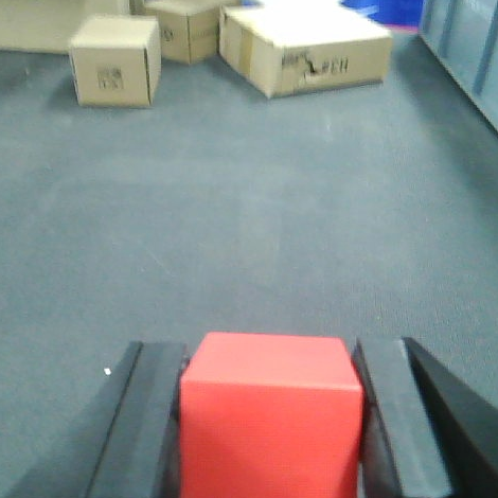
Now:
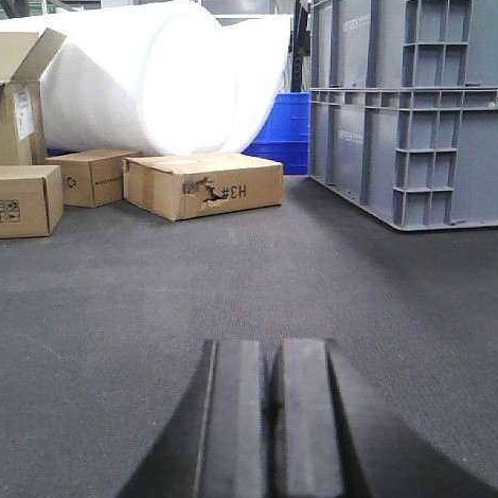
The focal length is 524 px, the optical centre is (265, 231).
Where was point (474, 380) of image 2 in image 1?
out of view
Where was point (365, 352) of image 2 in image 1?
[443, 310]
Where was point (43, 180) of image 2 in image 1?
[145, 50]
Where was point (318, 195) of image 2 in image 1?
[425, 67]
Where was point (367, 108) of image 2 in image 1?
out of view
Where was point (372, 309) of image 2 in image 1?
[458, 254]
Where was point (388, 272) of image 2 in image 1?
[484, 203]
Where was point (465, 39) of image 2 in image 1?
out of view
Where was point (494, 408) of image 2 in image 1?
out of view
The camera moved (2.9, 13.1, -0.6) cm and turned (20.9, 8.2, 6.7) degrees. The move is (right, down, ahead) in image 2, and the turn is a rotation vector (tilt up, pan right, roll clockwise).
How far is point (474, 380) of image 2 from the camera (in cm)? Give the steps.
Match in image 1: out of view, so can't triangulate
Estimated depth ≈ 43.2 cm
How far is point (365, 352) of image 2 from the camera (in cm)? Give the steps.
Match in image 1: (443, 310)
Lens distortion: small
Without the rotation = (443, 310) rotated by (-20.9, -8.2, -6.7) degrees = (399, 498)
Parallax in y = 498 − 352 = 146 px
Pixels from centre = 498 − 231 = 267 px
Depth = (focal length × move down − pixels from centre × move ahead) / parallax = (524 × 13.1 − 267 × (-0.6)) / 146 = (6864.4 − (-160.2)) / 146 = 7024.6 / 146 = 48.1 cm
